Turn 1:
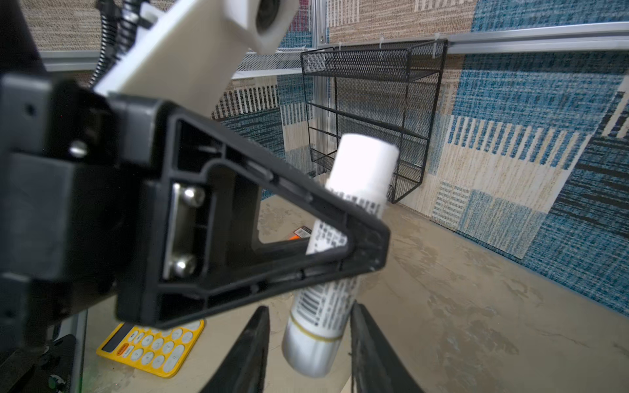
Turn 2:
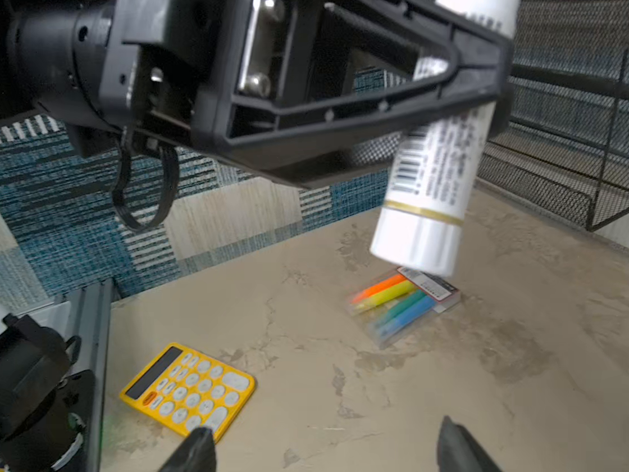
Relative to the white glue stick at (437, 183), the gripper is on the left.
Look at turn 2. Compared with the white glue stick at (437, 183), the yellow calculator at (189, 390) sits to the left in the photo.
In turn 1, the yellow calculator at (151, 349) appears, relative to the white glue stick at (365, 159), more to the left.
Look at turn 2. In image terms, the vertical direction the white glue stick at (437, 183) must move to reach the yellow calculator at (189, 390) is down.
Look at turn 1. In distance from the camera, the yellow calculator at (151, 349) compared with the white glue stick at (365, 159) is farther.
